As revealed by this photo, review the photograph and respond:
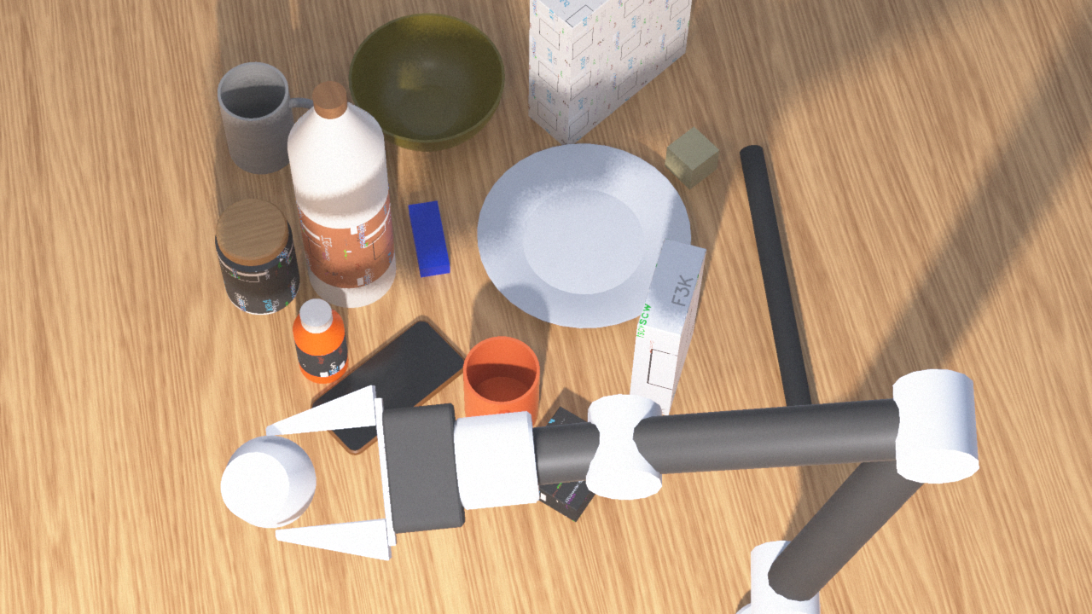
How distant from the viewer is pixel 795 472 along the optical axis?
2.062 metres

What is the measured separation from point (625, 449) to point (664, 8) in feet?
2.207

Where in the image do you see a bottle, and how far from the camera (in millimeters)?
(320,342), 2033 millimeters

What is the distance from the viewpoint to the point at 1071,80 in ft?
7.492

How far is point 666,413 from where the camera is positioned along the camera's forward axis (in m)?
2.084

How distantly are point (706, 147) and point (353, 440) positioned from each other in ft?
1.546

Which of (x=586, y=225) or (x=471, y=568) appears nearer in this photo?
(x=471, y=568)

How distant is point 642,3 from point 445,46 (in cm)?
24.1

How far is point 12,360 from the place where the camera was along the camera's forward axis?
210.7 cm

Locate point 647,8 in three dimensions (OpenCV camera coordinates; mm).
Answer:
(101, -297, 2142)

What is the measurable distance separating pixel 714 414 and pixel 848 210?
2.073ft

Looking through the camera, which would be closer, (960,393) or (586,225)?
(960,393)

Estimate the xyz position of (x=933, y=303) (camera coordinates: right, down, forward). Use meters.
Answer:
(0.388, -0.004, 2.152)

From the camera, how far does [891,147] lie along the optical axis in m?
2.240

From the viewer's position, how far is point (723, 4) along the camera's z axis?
2.324 metres

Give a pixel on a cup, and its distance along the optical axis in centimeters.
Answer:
(269, 482), 163.5 centimeters

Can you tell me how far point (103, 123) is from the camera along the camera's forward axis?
7.350ft

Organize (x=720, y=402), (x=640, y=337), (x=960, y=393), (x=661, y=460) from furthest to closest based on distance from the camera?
1. (x=720, y=402)
2. (x=640, y=337)
3. (x=661, y=460)
4. (x=960, y=393)

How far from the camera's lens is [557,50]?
2.100 meters
